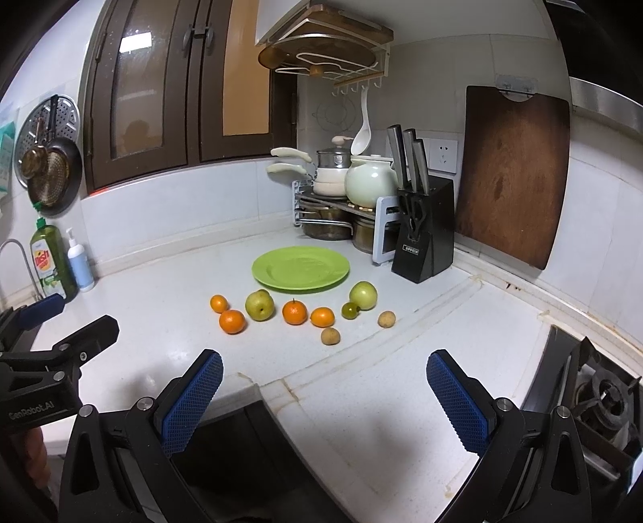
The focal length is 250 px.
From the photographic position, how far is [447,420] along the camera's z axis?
0.234 m

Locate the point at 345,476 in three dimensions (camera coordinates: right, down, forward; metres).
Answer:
(0.020, 0.197, 0.185)

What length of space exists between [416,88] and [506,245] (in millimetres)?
490

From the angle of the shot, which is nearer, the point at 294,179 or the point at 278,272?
the point at 278,272

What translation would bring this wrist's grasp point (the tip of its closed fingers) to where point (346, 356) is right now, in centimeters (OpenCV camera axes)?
(2.8, 7.8, 21.1)

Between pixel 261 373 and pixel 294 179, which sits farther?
pixel 294 179

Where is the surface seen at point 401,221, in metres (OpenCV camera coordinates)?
(0.169, -0.124, 0.527)

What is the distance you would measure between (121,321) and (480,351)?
26.31 inches

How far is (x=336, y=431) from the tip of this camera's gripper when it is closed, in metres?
0.170

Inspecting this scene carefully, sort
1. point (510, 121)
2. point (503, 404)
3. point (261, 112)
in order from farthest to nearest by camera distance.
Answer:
point (261, 112) > point (510, 121) > point (503, 404)

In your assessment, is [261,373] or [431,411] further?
[261,373]

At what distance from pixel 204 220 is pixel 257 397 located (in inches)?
23.83

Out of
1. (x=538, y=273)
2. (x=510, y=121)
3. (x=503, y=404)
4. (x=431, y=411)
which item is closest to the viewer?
(x=503, y=404)

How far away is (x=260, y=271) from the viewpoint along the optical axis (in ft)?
1.755

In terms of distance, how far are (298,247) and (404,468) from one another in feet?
1.838

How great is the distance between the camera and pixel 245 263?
1.993 feet

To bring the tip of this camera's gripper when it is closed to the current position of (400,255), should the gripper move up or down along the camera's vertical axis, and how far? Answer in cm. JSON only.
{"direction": "up", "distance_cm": 8.5}

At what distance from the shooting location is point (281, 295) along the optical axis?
1.569 ft

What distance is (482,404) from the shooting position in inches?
2.55

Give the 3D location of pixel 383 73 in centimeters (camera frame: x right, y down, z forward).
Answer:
(15.8, -55.4, 49.2)

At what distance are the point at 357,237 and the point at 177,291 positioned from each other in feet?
1.593

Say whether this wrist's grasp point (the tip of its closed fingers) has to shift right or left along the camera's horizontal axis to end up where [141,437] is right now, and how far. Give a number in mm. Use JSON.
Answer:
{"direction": "left", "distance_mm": 56}

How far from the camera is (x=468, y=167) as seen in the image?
18.87 inches

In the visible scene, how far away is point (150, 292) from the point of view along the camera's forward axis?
47.2 cm

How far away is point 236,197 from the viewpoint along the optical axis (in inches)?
28.84

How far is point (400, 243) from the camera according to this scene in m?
0.539

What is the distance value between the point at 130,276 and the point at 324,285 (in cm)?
55.1
